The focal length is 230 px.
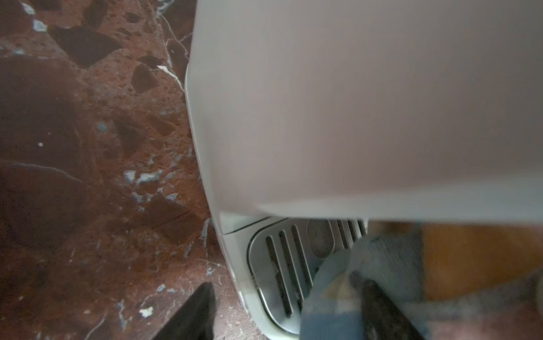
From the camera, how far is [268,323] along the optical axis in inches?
5.78

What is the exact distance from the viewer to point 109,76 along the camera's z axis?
5.64 inches

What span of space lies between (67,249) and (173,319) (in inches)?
3.55

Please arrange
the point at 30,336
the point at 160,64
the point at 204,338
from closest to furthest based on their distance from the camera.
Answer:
1. the point at 204,338
2. the point at 30,336
3. the point at 160,64

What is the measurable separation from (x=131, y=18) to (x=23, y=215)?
0.395ft

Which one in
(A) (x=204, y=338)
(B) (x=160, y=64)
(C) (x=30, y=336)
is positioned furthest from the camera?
(B) (x=160, y=64)

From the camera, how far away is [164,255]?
142mm

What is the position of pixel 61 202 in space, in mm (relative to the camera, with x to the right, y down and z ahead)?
(-110, 16, 128)

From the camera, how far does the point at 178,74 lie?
0.16 metres

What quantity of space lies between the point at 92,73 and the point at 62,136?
0.04 metres

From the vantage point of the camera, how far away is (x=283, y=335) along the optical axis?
150 mm

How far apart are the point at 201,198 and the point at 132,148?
49mm

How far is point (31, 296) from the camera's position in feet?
0.39

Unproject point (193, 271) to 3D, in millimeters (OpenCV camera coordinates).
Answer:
(-48, 59, 147)

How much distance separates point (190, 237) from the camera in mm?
148

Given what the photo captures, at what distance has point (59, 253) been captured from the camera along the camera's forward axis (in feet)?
0.41

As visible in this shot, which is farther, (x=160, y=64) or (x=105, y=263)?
(x=160, y=64)

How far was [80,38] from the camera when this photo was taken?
14.0cm

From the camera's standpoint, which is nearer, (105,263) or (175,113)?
(105,263)

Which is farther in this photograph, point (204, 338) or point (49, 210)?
point (49, 210)

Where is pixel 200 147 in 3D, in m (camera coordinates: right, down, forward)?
(-0.045, -0.014, 0.149)

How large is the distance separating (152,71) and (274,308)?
164mm

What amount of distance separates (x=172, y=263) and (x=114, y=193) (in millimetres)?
51
